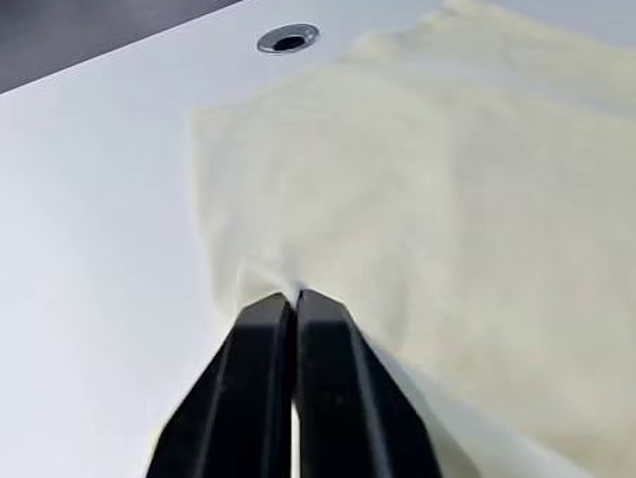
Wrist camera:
Operator: Is the spot at pixel (233, 94) less than 570 millimetres away from where the picture was taken? Write 1 for yes and 0 for no.
Robot: 1
Operator: How far does the camera sit from the spot at pixel (178, 425)?
Robot: roughly 60 millimetres
Operator: For this image, is the camera closer to the spot at pixel (189, 140) or not, when compared with the spot at pixel (475, 274)? Write 1 for yes and 0 for no.
Robot: 0
Operator: Compute the norm of the vector from the spot at pixel (475, 274) to the spot at pixel (189, 140).
Robot: roughly 272 millimetres
Operator: So how far away from us is the spot at pixel (423, 306) in this picture?
Robot: roughly 204 millimetres
Operator: How far away does the spot at pixel (244, 132) sit from the point where this was shot?
Robot: roughly 370 millimetres
Operator: How far is the spot at pixel (423, 306) to the spot at pixel (178, 425)?
Robot: roughly 161 millimetres
Operator: Tell me the distance from the viewpoint to the spot at pixel (168, 220).
Robot: roughly 303 millimetres
